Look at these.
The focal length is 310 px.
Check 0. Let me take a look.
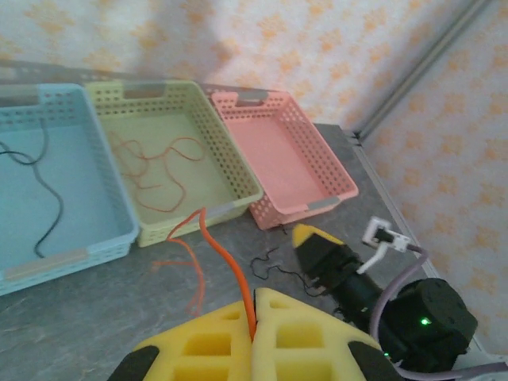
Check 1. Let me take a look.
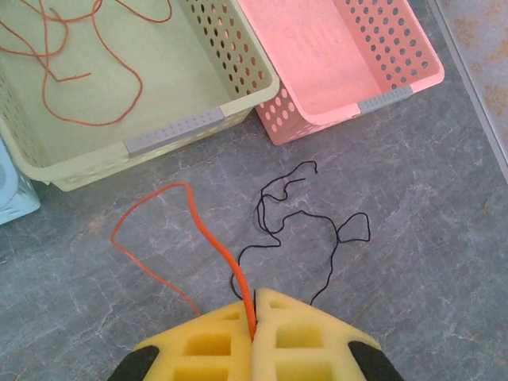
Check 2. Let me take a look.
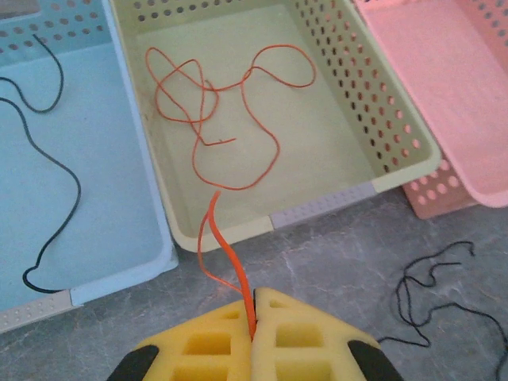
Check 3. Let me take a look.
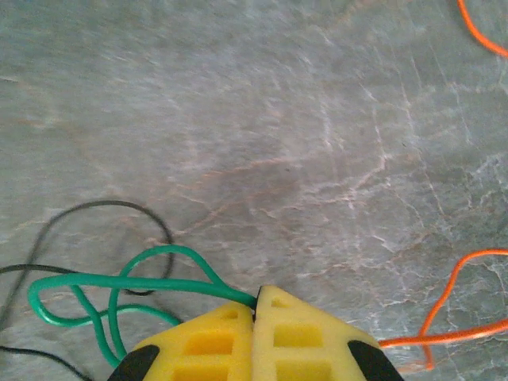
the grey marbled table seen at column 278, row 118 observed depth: 13 cm
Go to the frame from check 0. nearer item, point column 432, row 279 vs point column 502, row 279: Point column 432, row 279
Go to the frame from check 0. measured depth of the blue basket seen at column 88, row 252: 36 cm
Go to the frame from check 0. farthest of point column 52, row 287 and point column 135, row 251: Point column 135, row 251
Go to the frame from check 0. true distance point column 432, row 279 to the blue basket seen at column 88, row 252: 40 cm
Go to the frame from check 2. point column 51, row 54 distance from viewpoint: 34 cm
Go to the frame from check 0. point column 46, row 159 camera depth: 49 cm
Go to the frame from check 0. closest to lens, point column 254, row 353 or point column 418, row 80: Point column 254, row 353
